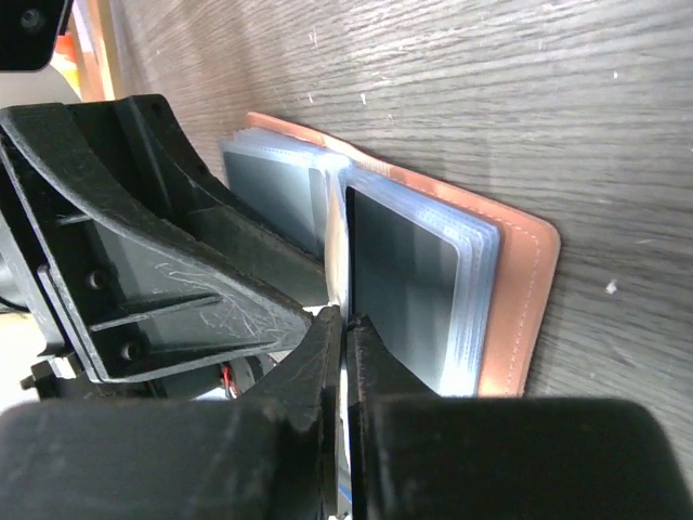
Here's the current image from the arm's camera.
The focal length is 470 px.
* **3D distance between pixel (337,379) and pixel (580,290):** 0.062 metres
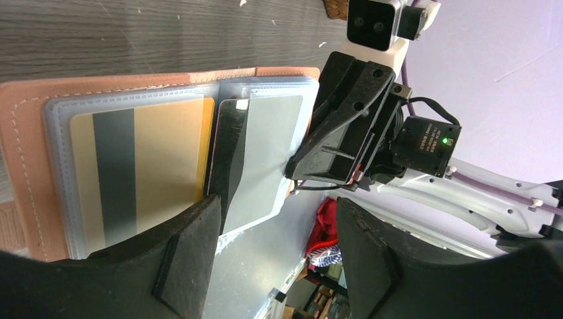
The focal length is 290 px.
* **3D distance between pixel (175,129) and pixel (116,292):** 0.078 metres
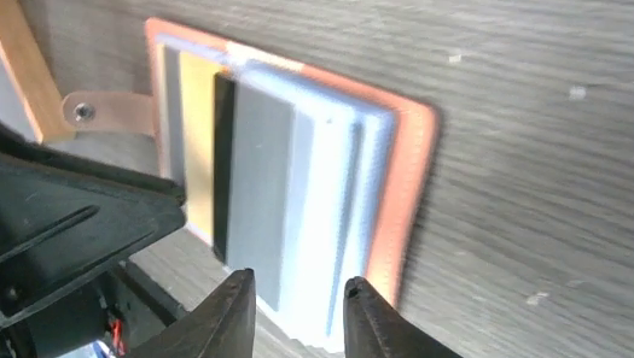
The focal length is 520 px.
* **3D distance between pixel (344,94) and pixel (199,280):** 0.159 metres
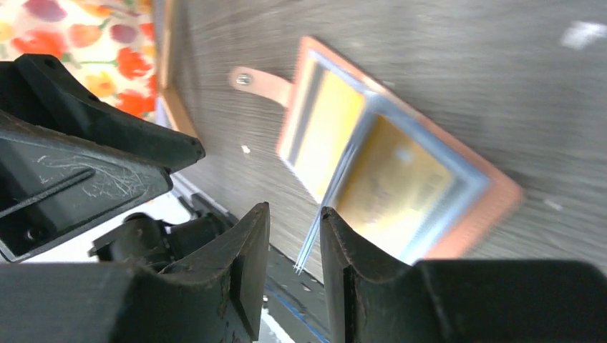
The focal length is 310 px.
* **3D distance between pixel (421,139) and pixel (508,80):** 0.044 metres
